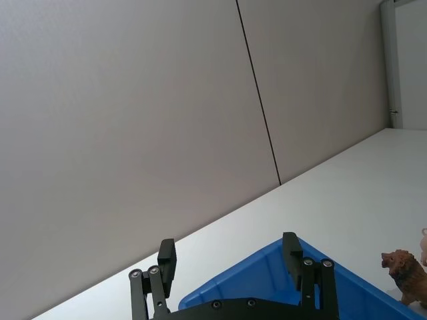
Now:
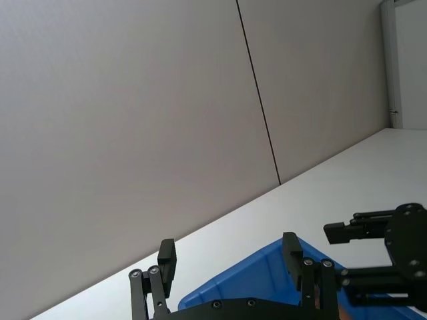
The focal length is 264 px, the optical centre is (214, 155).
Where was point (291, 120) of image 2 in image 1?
[291, 120]
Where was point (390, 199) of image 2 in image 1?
[390, 199]
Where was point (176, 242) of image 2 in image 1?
[176, 242]
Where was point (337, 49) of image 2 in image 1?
[337, 49]
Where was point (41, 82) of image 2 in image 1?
[41, 82]
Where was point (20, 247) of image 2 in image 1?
[20, 247]
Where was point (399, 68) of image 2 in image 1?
[399, 68]
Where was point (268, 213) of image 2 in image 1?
[268, 213]
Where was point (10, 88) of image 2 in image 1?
[10, 88]
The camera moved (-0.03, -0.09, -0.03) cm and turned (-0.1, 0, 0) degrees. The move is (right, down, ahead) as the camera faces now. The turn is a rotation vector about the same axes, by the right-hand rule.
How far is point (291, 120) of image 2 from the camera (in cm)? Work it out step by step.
Same point in image 1: (291, 120)
Lens distortion: small
Without the rotation = (291, 120) rotated by (0.1, 0, 0) degrees = (291, 120)
Parallax in x = 291 − 291 = 0 px, too small to triangulate
Depth by eye ≈ 63.2 cm
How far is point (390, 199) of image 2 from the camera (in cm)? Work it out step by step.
Same point in image 1: (390, 199)
Lens distortion: small
Without the rotation = (390, 199) rotated by (0.1, 0, 0) degrees = (390, 199)
Parallax in x = 390 − 390 = 0 px, too small to triangulate
Depth by eye ≈ 47.6 cm
